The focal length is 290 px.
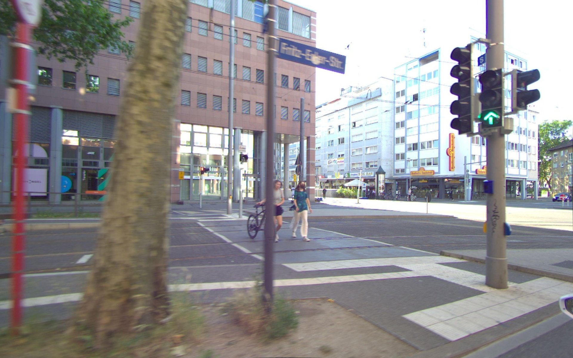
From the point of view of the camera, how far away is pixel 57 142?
21.4 m

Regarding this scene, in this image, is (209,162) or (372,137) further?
(372,137)

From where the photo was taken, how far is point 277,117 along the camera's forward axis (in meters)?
29.9

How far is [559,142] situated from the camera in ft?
253

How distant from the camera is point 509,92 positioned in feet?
13.6

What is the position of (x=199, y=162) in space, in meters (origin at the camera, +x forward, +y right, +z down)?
(23.18, -7.02, -1.44)

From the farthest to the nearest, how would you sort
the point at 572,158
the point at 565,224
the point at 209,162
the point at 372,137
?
the point at 572,158
the point at 372,137
the point at 209,162
the point at 565,224

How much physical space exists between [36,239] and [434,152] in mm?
51287

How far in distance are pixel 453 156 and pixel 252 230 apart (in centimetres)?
4585

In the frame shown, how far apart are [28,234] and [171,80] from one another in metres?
8.69

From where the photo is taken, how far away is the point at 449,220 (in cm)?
1321

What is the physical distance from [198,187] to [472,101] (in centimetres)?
2090

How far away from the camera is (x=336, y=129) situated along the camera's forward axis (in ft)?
217

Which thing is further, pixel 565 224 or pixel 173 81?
pixel 565 224

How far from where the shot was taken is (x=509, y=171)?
163 feet

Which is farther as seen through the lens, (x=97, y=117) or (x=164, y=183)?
(x=97, y=117)

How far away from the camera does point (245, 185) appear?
2971 centimetres

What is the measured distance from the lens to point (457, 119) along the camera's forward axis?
4.71 metres

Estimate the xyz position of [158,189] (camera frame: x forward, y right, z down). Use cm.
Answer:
(275, -122, 8)

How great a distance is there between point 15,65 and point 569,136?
109346mm

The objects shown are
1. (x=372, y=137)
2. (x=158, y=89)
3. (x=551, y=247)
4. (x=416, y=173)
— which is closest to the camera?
(x=158, y=89)

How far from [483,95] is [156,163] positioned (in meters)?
4.48

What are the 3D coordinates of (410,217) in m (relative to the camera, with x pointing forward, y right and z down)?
(14.73, 6.11, 1.73)
